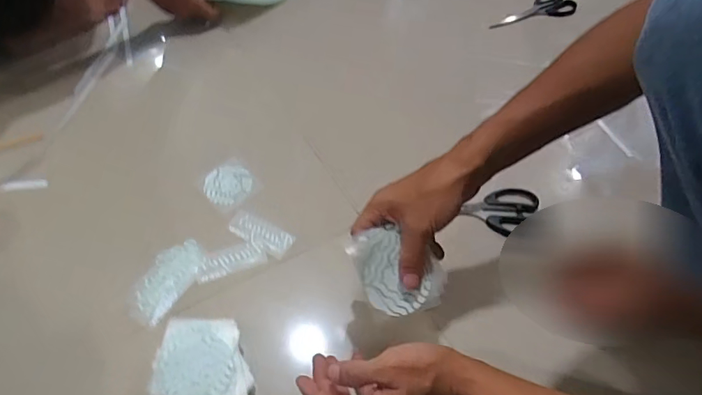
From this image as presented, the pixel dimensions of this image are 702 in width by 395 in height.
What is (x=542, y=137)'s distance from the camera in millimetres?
439

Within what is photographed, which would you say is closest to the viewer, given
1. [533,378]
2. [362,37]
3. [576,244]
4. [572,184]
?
[533,378]

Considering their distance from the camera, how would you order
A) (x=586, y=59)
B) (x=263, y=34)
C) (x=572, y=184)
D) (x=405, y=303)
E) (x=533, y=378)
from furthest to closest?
1. (x=263, y=34)
2. (x=572, y=184)
3. (x=533, y=378)
4. (x=405, y=303)
5. (x=586, y=59)

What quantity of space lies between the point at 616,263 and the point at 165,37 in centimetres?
79.3

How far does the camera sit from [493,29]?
90.9 cm

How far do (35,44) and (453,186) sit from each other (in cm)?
83.2

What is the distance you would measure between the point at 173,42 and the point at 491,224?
640 mm

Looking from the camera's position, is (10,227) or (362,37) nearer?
(10,227)

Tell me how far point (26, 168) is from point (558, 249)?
0.751m

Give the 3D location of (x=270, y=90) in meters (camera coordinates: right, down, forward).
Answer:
(-0.179, -0.236, 0.988)

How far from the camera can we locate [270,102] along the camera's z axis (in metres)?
0.996

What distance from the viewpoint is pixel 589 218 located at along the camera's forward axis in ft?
2.121

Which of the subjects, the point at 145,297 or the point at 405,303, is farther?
the point at 145,297

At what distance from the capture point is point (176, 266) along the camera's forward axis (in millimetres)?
568

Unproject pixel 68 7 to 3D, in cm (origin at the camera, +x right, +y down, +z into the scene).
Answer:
(-54.1, -36.5, 82.9)

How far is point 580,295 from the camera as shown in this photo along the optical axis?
0.560 m

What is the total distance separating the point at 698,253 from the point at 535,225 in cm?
17.6

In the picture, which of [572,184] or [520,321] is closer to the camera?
[520,321]

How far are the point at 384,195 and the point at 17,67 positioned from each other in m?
0.763

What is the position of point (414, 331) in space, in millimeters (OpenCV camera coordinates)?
(72, 154, 546)

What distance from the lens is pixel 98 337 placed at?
1.707 feet

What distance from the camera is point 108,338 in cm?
52.0

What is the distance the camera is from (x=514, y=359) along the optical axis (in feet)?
1.797
